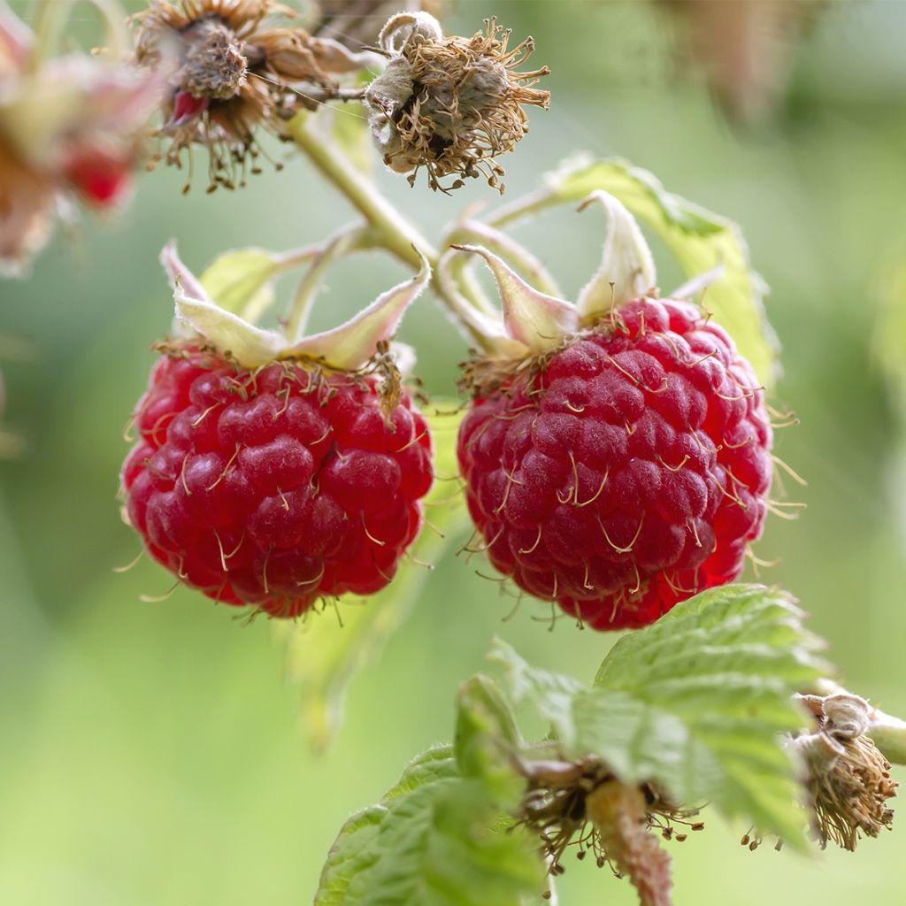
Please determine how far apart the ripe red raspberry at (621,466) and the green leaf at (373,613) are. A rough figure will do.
Approx. 3 centimetres.
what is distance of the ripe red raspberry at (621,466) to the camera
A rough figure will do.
Approx. 9 centimetres.
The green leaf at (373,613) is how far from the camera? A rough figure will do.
Approx. 12 centimetres.
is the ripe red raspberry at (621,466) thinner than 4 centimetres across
Yes.
